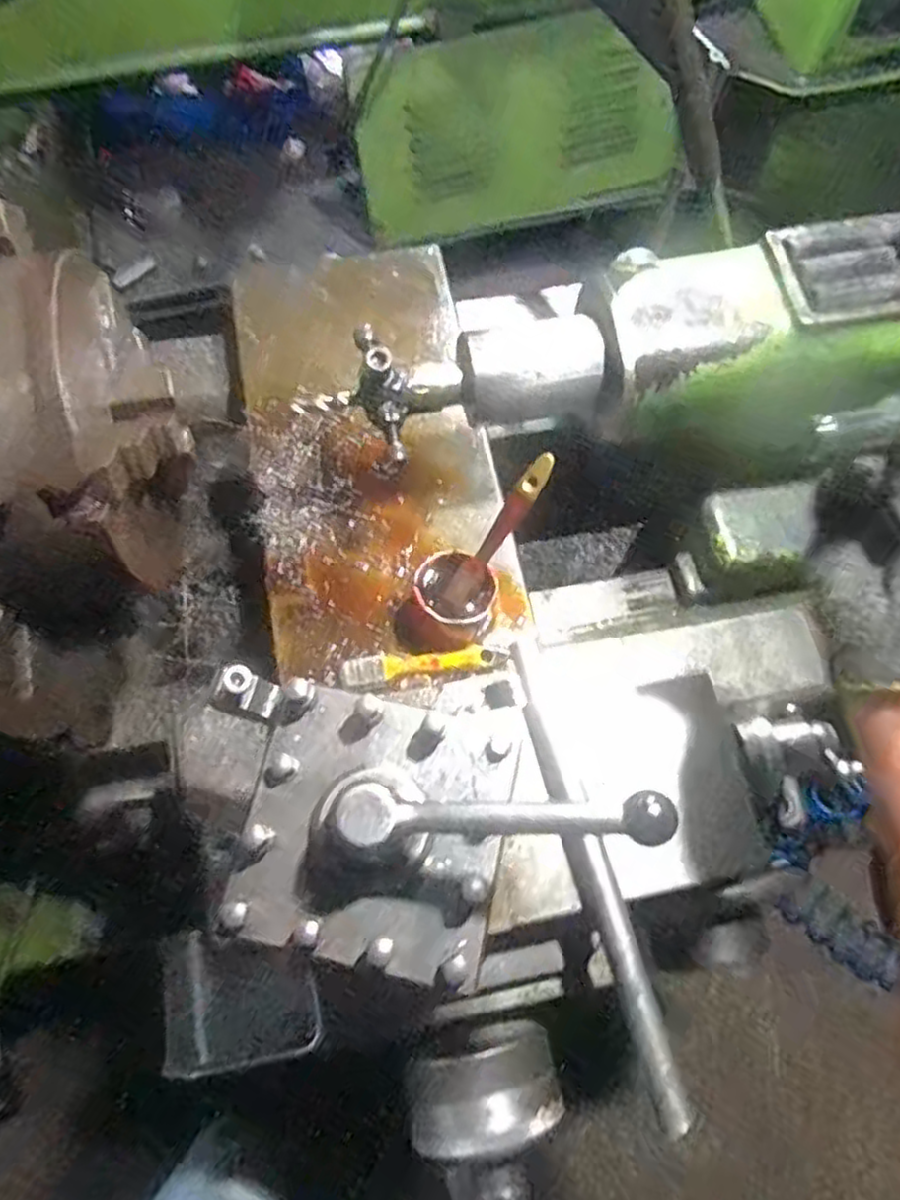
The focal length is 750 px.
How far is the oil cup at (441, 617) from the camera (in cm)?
59.4
